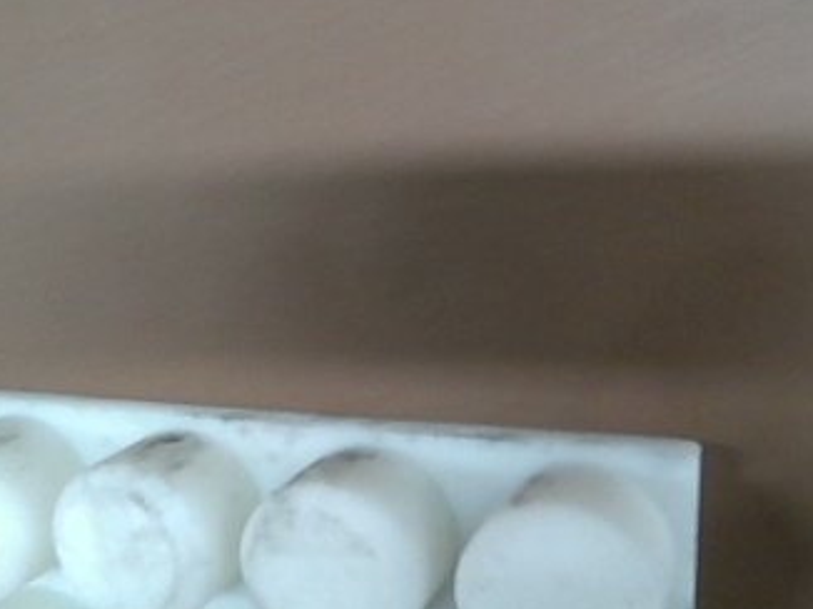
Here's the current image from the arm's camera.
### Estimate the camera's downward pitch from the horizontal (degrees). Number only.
67

